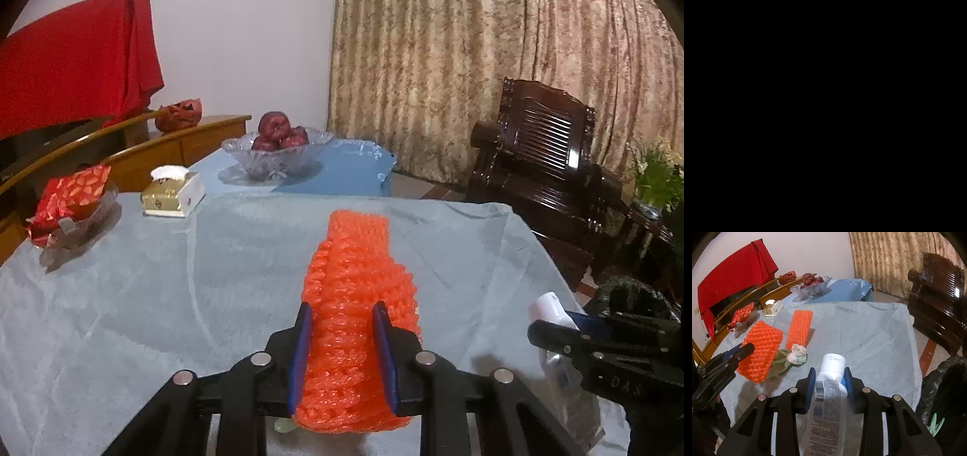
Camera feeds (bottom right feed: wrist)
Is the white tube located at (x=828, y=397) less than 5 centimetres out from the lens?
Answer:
No
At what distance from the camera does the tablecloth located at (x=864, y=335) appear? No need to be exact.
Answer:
Roughly 26 centimetres from the viewpoint.
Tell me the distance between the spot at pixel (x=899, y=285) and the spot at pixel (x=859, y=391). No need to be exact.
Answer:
Best guess: 208 centimetres.
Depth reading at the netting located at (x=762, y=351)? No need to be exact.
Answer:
Estimated at 15 centimetres.
